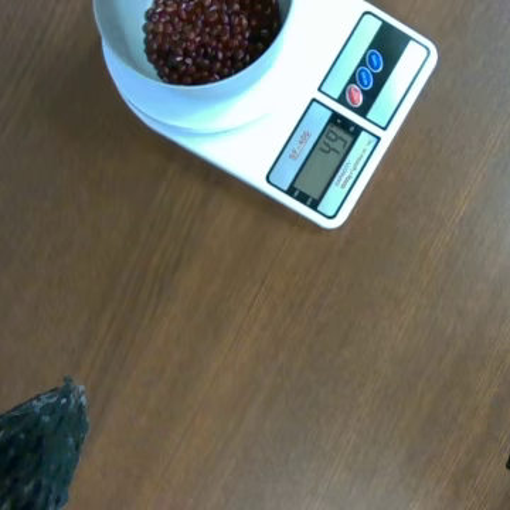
Prompt: If we only count the gripper's forward direction, how far is the scale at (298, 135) from the fingertips?
A. 0.25 m
B. 0.17 m
C. 0.08 m
D. 0.12 m
Response: A

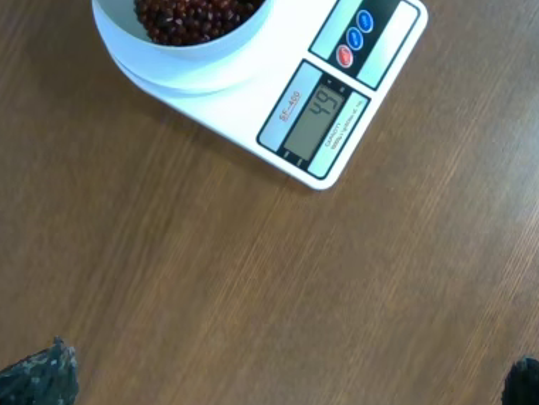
Prompt: If we only count the gripper's forward direction, how far is the small white digital scale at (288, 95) from the fingertips?
A. 0.25 m
B. 0.15 m
Response: A

